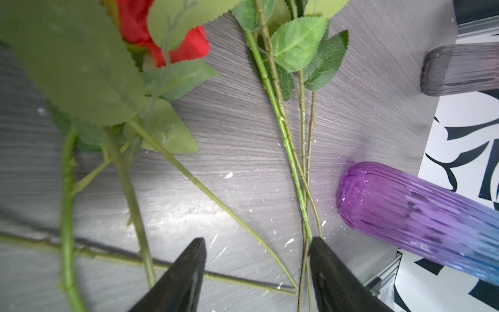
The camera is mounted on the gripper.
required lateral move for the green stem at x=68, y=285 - left
